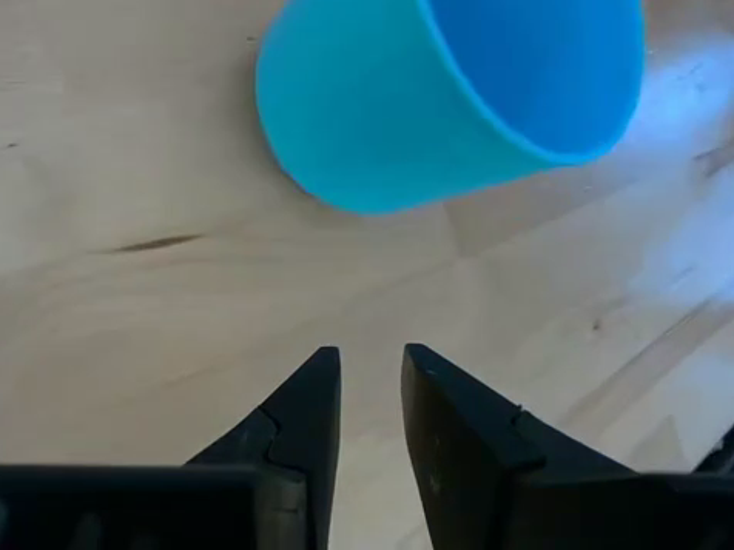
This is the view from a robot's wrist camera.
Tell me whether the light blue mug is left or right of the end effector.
right
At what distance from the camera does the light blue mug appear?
10.9 centimeters
